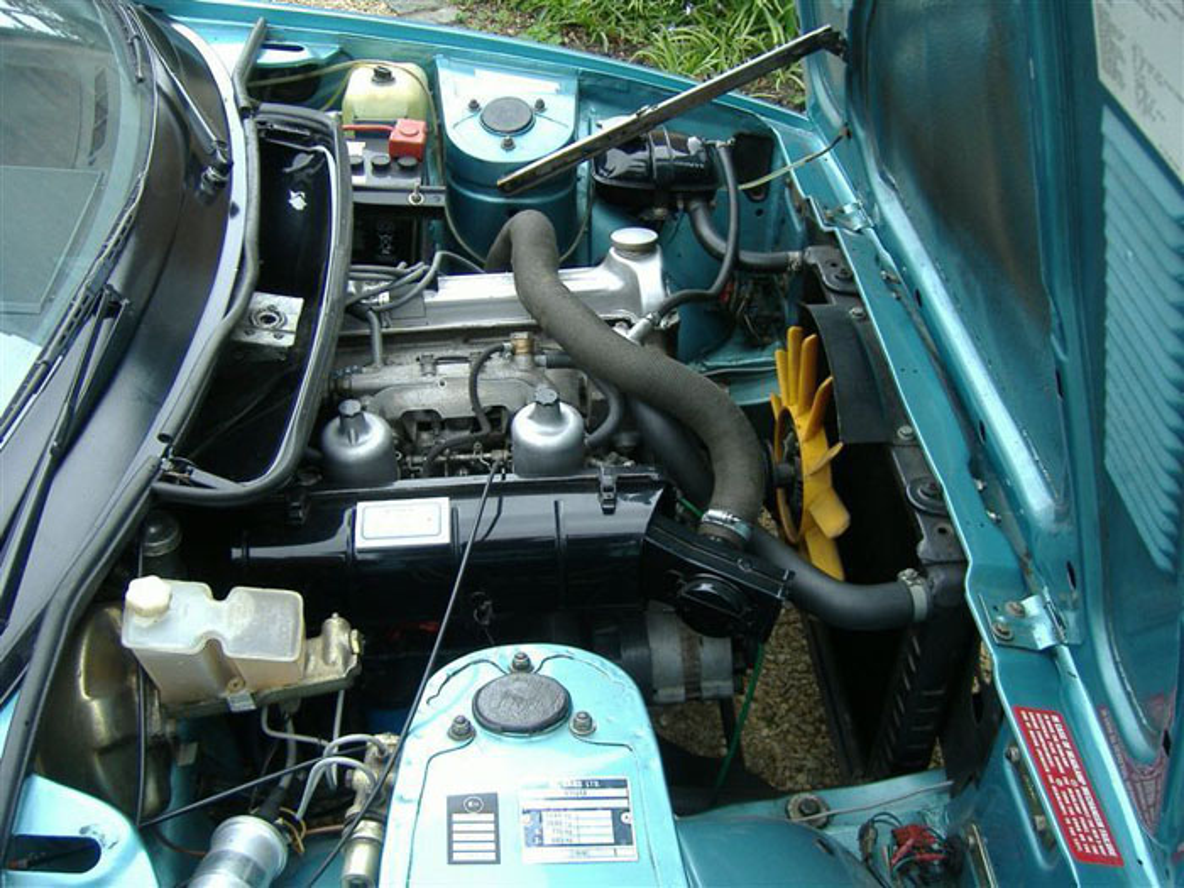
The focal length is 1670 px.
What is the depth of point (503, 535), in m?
1.76
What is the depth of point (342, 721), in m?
1.85
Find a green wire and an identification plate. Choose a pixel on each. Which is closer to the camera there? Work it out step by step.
Green wire: at (740, 723), depth ~ 196.0 cm
Identification plate: at (577, 821), depth ~ 144.0 cm
Comparison: 144.0 < 196.0
Answer: identification plate
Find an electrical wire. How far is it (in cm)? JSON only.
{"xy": [423, 684], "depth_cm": 159.5}
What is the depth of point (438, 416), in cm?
197.7
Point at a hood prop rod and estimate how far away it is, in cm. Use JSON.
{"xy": [670, 107], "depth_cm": 219.7}
